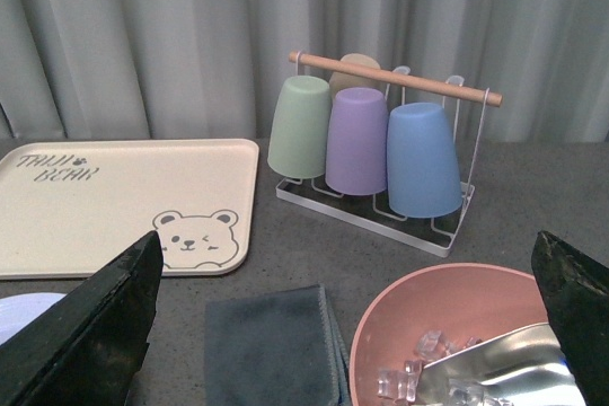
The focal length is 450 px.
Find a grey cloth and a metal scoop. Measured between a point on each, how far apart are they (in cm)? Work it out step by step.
Grey cloth: pixel (272, 350), depth ≈ 39.7 cm
Metal scoop: pixel (470, 353), depth ≈ 32.5 cm
Offset in the image plane ≈ 15.2 cm
Depth offset = 39.7 - 32.5 = 7.2 cm
Total distance = √(offset in the image plane² + depth offset²) = √(15.2² + 7.2²) = 16.8 cm
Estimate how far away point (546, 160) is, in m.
0.677
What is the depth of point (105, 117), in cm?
72.3
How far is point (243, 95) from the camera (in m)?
0.712
